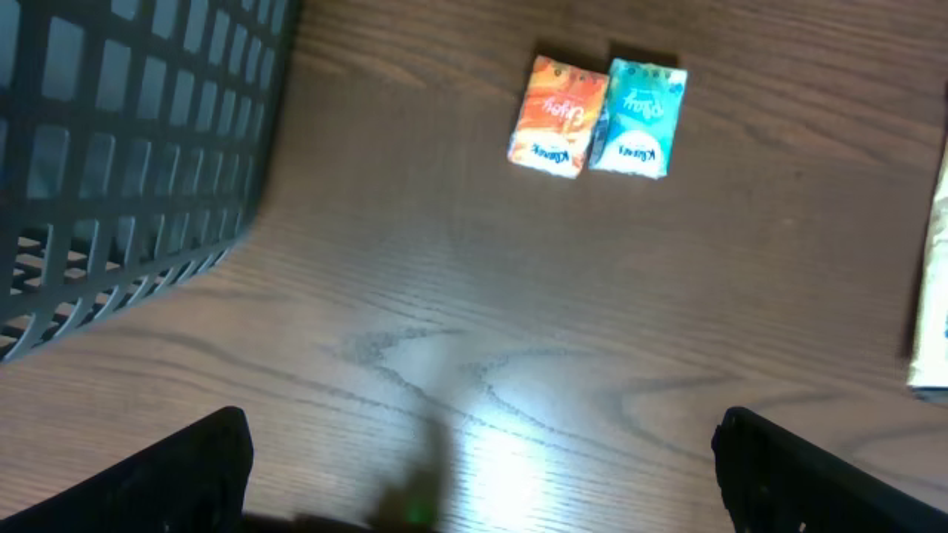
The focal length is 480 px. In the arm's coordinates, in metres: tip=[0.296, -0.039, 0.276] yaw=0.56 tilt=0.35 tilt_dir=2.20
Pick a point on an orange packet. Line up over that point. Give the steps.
Orange packet: pixel (565, 96)
Spot straight below the gripper: (486, 271)
Offset right in the picture ~ 0.053 m
Offset up in the picture ~ 0.126 m
Picture right, in the arm's axes = (cos(yaw), sin(yaw)) = (cos(0.56), sin(0.56)) = (0.847, 0.531)
Picture up, in the arm's axes = (-sin(yaw), cos(yaw)) = (-0.531, 0.847)
Move = offset right * picture right + offset up * picture up = 0.053 * (0.847, 0.531) + 0.126 * (-0.531, 0.847) = (-0.022, 0.135) m
Goal = tip + move = (0.296, -0.039) + (-0.022, 0.135) = (0.274, 0.096) m
Length of the move = sqrt((-0.022)**2 + 0.135**2) = 0.137 m
Lined up before moving (within 0.02 m)? 0.137 >= 0.02, so no
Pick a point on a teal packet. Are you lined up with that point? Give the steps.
Teal packet: pixel (633, 135)
Spot straight below the gripper: (486, 271)
Offset right in the picture ~ 0.099 m
Offset up in the picture ~ 0.100 m
Picture right, in the arm's axes = (cos(yaw), sin(yaw)) = (cos(0.56), sin(0.56)) = (0.847, 0.531)
Picture up, in the arm's axes = (-sin(yaw), cos(yaw)) = (-0.531, 0.847)
Move = offset right * picture right + offset up * picture up = 0.099 * (0.847, 0.531) + 0.100 * (-0.531, 0.847) = (0.031, 0.137) m
Goal = tip + move = (0.296, -0.039) + (0.031, 0.137) = (0.327, 0.098) m
Length of the move = sqrt(0.031**2 + 0.137**2) = 0.140 m
Lined up (within 0.02 m)? 0.140 >= 0.02, so no
